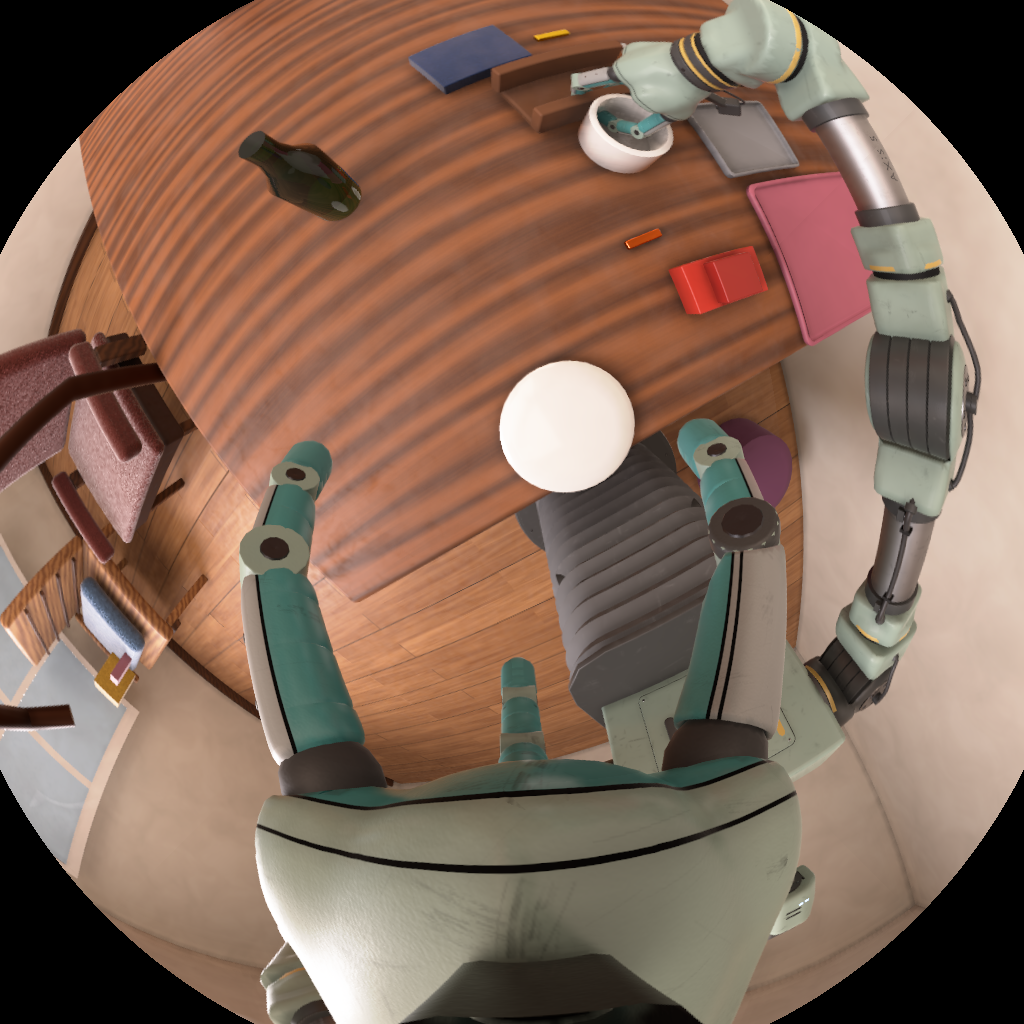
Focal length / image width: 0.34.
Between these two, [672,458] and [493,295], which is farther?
[672,458]

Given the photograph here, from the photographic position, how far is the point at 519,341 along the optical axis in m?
0.353

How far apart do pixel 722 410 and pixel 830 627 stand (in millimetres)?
1668

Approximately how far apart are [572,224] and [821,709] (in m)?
0.612

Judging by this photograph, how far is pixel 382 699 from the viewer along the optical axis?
206.8cm

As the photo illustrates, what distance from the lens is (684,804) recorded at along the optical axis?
2.3cm

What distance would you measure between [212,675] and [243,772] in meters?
0.949

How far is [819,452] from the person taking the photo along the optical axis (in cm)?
107.8

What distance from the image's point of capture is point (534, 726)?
12.6 centimetres

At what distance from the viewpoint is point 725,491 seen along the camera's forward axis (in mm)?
77

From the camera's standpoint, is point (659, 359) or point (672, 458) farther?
point (672, 458)

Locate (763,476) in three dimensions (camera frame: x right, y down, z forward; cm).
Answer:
(95.8, -13.5, 107.1)

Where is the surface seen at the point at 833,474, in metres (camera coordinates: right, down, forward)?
(1.394, -0.163, 1.033)

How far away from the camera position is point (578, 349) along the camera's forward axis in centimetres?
35.9

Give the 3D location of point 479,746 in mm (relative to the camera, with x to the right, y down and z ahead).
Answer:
(-280, 2017, 2493)

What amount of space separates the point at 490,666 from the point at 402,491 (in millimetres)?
1694

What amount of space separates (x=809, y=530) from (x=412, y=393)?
2.073 meters

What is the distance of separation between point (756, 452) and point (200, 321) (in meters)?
1.514

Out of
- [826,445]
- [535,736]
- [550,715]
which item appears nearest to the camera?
[535,736]

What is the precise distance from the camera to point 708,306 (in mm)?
299

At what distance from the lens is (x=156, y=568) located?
1.473 m

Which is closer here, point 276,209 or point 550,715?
point 276,209

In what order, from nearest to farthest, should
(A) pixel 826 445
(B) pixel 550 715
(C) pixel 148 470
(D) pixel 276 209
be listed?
(D) pixel 276 209 → (C) pixel 148 470 → (A) pixel 826 445 → (B) pixel 550 715
